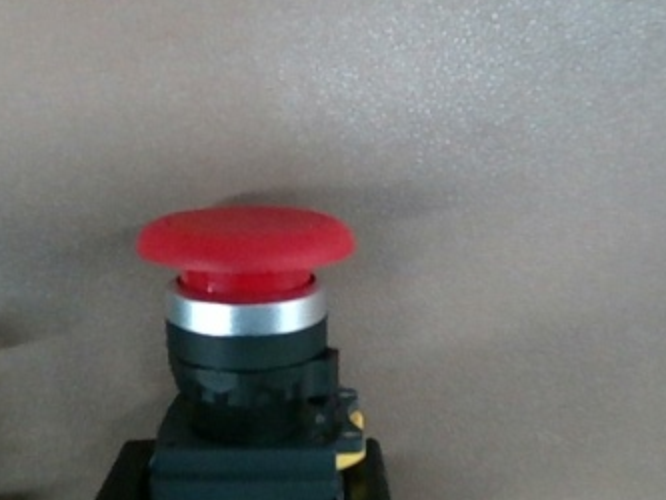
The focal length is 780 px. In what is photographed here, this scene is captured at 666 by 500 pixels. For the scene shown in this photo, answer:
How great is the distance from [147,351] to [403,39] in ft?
0.279

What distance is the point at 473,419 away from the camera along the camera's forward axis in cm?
17.1

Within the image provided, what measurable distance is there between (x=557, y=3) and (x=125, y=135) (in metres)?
0.094

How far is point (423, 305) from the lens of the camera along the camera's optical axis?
0.167m

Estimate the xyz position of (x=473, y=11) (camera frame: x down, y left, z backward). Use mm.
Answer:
(-49, -29, -158)

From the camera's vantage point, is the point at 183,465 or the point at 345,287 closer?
the point at 183,465

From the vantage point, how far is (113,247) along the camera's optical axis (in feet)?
0.532

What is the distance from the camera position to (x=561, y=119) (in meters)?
0.162

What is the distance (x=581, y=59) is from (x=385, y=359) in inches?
2.96

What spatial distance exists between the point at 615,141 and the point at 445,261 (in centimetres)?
4.3

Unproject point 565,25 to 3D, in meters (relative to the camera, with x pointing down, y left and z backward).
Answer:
(-0.047, -0.048, -0.159)

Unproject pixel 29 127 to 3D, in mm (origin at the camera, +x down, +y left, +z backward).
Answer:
(-26, 64, -158)

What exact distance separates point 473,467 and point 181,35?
0.111 meters

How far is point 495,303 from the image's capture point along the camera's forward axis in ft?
0.548

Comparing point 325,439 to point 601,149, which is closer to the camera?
point 325,439

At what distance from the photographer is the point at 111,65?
0.514 ft

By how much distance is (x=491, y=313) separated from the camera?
0.549 feet

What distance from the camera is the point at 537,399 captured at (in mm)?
170

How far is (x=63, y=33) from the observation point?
0.155 m

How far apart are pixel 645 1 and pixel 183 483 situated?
131 mm

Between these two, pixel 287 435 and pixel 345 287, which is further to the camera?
pixel 345 287
